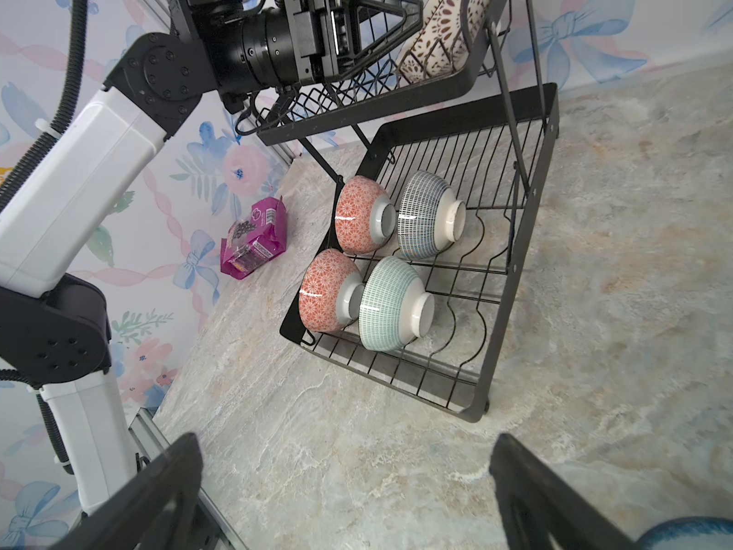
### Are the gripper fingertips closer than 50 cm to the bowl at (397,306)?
yes

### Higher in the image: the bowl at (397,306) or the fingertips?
the bowl at (397,306)

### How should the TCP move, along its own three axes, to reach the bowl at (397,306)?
right by 5.0 cm, down by 9.1 cm and forward by 22.6 cm

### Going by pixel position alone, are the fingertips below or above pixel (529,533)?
above

